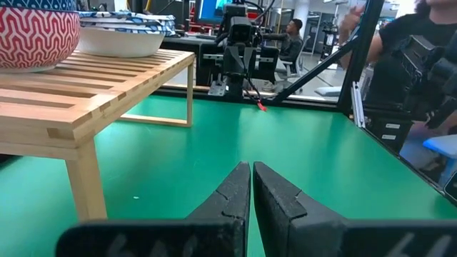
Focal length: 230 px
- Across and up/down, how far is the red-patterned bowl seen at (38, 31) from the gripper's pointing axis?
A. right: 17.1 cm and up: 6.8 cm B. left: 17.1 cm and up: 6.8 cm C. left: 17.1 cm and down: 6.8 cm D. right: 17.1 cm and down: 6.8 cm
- B
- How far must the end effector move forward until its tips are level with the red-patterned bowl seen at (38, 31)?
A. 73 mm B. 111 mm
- B
